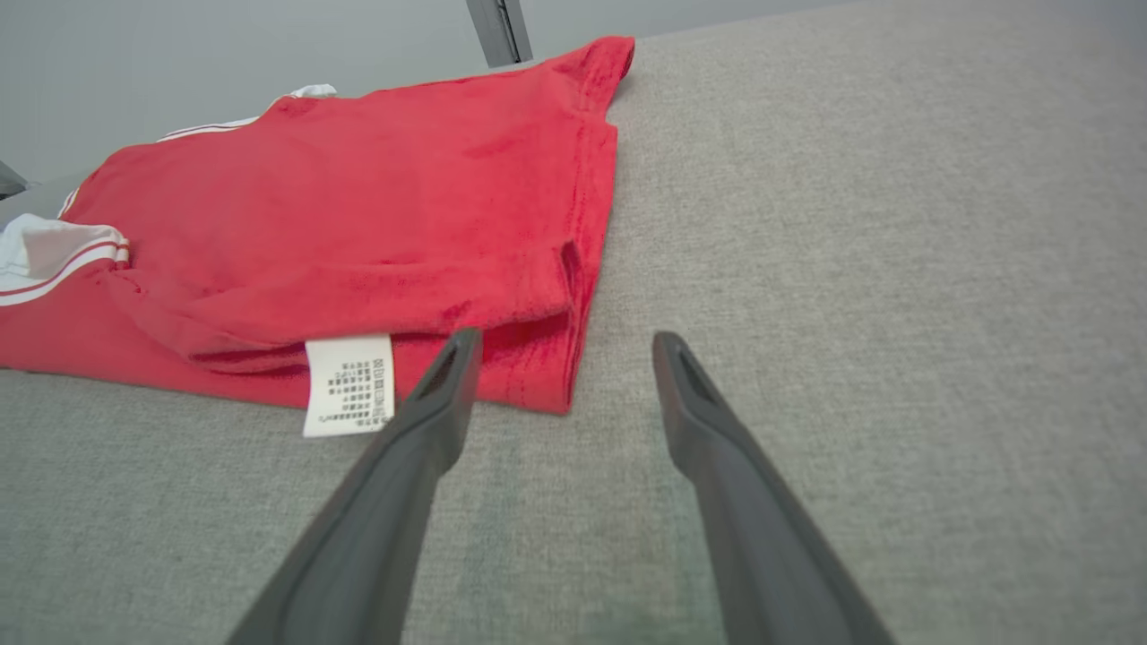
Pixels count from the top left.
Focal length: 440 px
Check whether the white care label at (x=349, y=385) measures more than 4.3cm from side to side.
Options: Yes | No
No
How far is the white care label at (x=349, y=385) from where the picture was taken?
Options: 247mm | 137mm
137mm
